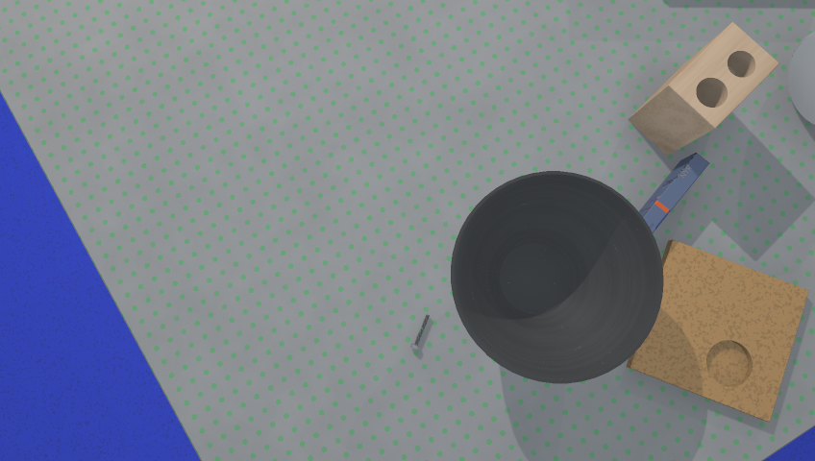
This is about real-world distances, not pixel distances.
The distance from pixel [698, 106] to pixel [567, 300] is 7.2 inches.
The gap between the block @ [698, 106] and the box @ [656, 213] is 0.4 inches.
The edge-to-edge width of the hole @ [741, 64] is 0.8 inches.
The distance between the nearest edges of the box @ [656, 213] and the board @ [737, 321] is 0.8 inches.
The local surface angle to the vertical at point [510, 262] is 90 degrees.
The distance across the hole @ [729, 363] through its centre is 1.5 inches.
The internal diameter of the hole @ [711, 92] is 0.9 inches.
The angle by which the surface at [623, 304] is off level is 59 degrees.
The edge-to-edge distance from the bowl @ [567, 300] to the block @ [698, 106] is 3.4 inches.
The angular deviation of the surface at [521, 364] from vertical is 23 degrees.
